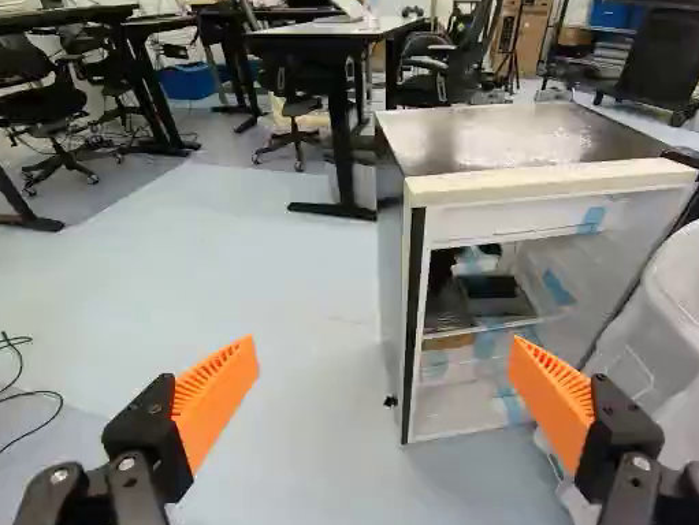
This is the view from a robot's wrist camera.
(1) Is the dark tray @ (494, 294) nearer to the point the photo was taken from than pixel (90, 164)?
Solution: Yep
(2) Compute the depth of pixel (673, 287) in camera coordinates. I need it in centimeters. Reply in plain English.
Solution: The distance between the lens and pixel (673, 287) is 43.5 centimeters.
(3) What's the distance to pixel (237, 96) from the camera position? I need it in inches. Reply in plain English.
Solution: The estimated depth of pixel (237, 96) from the camera is 148.1 inches.
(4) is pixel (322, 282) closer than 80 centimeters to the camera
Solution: Nope
